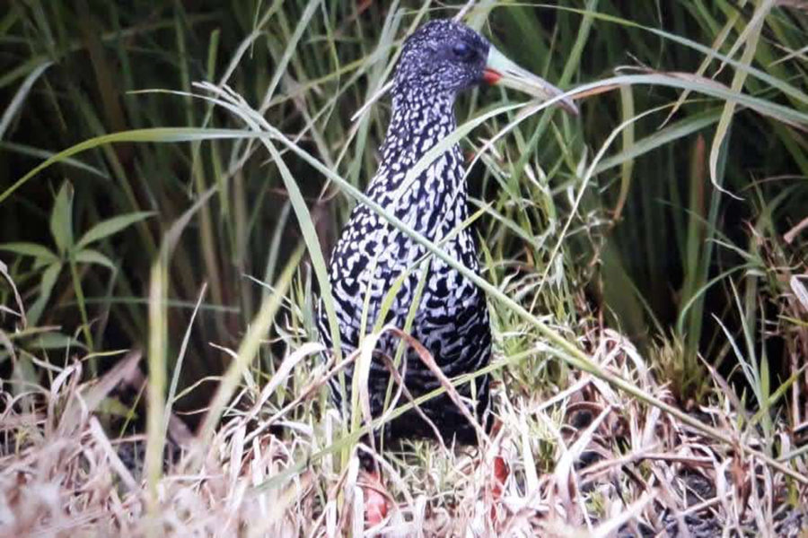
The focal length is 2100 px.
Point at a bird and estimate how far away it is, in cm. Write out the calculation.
Position in the image: (439, 223)
Endpoints: (399, 438), (446, 19)
Size in pixels = sqrt((446 - 399)**2 + (438 - 19)**2) = 422 px
Actual size ~ 18.5 cm
Depth = focal length * actual size / size in pixels = 2100 * 18.5 / 422 = 92.1 cm
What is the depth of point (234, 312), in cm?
102.5
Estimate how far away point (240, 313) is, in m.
1.026
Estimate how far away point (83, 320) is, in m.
0.991
